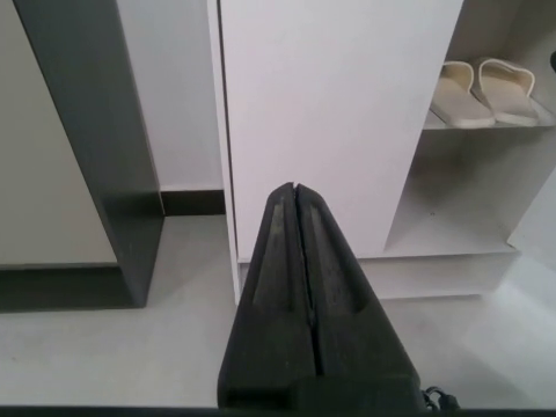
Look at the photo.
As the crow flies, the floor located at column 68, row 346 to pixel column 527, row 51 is 1.10 meters.
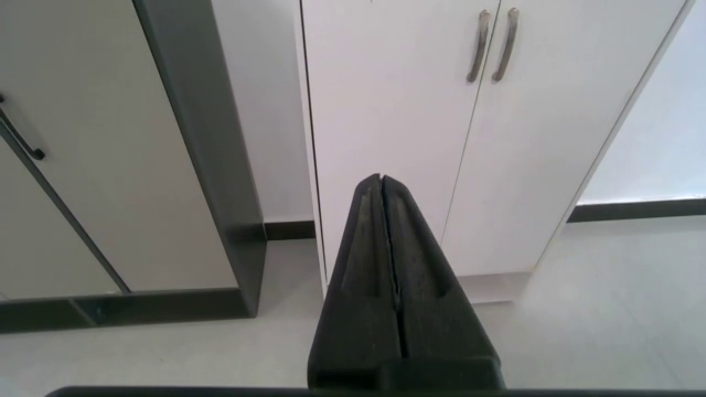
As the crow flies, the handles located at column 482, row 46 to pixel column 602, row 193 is 1.07 meters.
